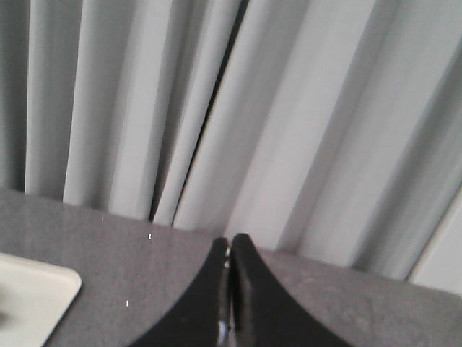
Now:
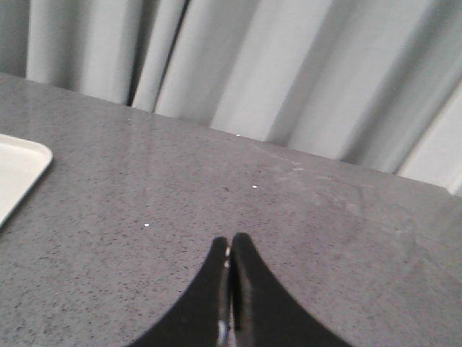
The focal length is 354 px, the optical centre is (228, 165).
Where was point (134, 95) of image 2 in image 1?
[156, 211]
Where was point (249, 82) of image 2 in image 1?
[258, 198]
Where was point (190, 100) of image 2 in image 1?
[205, 214]
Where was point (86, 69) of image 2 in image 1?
[115, 190]
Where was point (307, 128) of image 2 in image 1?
[315, 237]
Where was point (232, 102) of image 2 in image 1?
[244, 214]
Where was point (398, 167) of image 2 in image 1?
[409, 273]
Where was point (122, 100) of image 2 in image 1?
[144, 216]
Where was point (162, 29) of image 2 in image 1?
[181, 159]
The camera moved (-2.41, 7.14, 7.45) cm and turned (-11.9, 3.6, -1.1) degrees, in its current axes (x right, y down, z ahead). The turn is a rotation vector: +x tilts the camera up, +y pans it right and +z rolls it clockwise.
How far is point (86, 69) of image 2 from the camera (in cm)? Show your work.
Match in image 1: (115, 190)
Lens distortion: small
Corrected for the turn = (115, 190) rotated by (11.9, -3.6, 1.1) degrees = (89, 113)
Disparity in y = 113 − 69 = 44 px
Pixels from centre = 113 − 165 = -52 px
Depth = (focal length × move down − pixels from centre × move ahead) ÷ disparity = (354 × 7.14 − (-52) × 7.45) ÷ 44 = (2527.56 − (-387.4)) ÷ 44 = 2914.96 ÷ 44 = 66.2 cm
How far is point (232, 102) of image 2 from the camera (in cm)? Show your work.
Match in image 1: (244, 214)
Lens distortion: small
Corrected for the turn = (244, 214) rotated by (11.9, -3.6, 1.1) degrees = (221, 140)
Disparity in y = 140 − 102 = 38 px
Pixels from centre = 140 − 165 = -25 px
Depth = (focal length × move down − pixels from centre × move ahead) ÷ disparity = (354 × 7.14 − (-25) × 7.45) ÷ 38 = (2527.56 − (-186.25)) ÷ 38 = 2713.81 ÷ 38 = 71.4 cm
